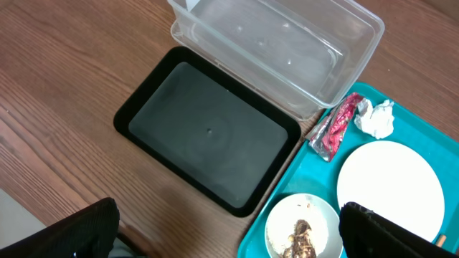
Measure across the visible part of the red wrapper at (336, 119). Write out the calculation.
Physical span: about 12.9 cm
Edge pixels: (316, 151), (355, 92)
Span in pixels = sqrt((355 - 316)^2 + (151 - 92)^2) = 71 px
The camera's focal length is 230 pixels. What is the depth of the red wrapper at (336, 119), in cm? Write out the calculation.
Depth = focal length * physical span / span in pixels = 230 * 12.9 / 71 = 41.8 cm
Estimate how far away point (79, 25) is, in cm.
44.3
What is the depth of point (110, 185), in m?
0.386
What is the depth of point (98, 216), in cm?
8.1
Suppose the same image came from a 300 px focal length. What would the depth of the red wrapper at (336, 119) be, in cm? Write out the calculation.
Depth = focal length * physical span / span in pixels = 300 * 12.9 / 71 = 54.5 cm
